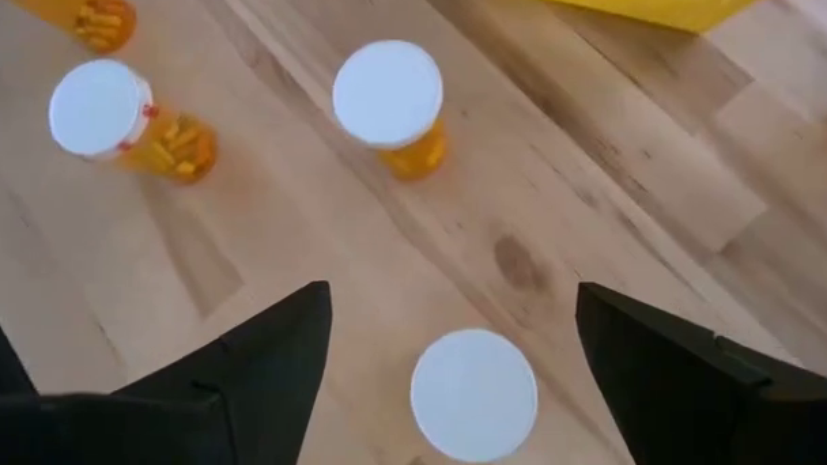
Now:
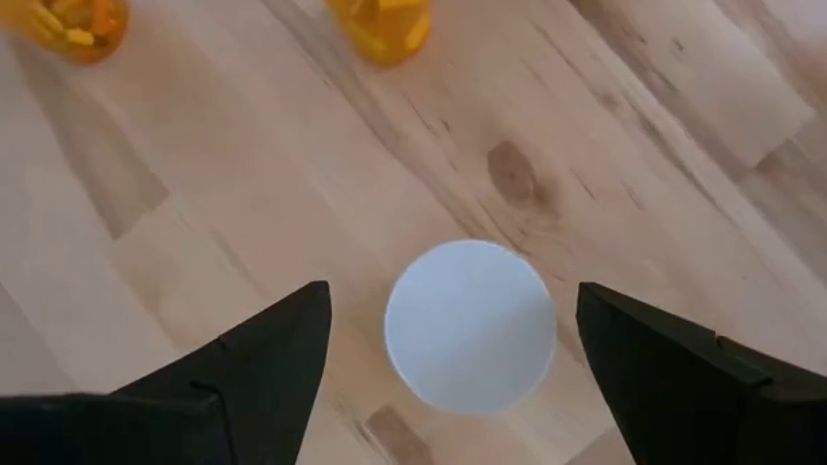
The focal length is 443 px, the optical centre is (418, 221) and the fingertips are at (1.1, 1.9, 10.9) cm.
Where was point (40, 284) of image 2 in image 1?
[145, 354]
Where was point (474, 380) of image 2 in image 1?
[476, 434]
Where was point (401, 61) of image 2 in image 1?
[424, 175]
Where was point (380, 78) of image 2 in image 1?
[406, 189]
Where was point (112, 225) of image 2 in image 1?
[201, 307]
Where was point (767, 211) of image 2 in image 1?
[732, 287]
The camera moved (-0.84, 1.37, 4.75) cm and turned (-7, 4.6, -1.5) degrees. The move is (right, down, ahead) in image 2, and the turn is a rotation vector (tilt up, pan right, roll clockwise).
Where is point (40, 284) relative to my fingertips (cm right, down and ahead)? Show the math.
In image 1: (145, 354)
Lens distortion: small
Corrected for the turn = (145, 354) rotated by (7, -4.6, 1.5) degrees = (99, 295)
Shift in x = 99 - 40 = 59 px
Pixels from centre = 99 - 418 = -319 px
Depth = (focal length · move right - pixels from centre · move ahead) / shift = (443 · (-0.84) - (-319) · 4.75) / 59 = (-372.12 - (-1515.25)) / 59 = 1143.13 / 59 = 19.4 cm
Right of the camera ≈ -16.8 cm
Down from the camera ≈ 2.8 cm
From the fingertips = (right, down, depth) - fingertips = (-16.8, 2.8, 19.4) - (1.1, 1.9, 10.9) = (-17.9, 0.9, 8.5) cm
If I closed now, would that point be between the fingertips? no
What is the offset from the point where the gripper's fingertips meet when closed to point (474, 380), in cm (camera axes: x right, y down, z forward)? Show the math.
In image 1: (476, 434)
Lens distortion: small
Corrected for the turn = (476, 434) rotated by (7, -4.6, 1.5) degrees = (434, 371)
Shift in x = 434 - 474 = -40 px
Pixels from centre = 434 - 418 = 16 px
Depth = (focal length · move right - pixels from centre · move ahead) / shift = (443 · (-0.84) - 16 · 4.75) / (-40) = (-372.12 - 76) / (-40) = -448.12 / (-40) = 11.2 cm
Right of the camera = (x - centre x) · depth / focal length = (474 - 418) · 11.2 / 443 = 1.4 cm
Down from the camera = (y - centre y) · depth / focal length = (380 - 221) · 11.2 / 443 = 4.0 cm
From the fingertips = (right, down, depth) - fingertips = (1.4, 4.0, 11.2) - (1.1, 1.9, 10.9) = (0.3, 2.1, 0.3) cm
If I closed now, would that point be between the fingertips? no
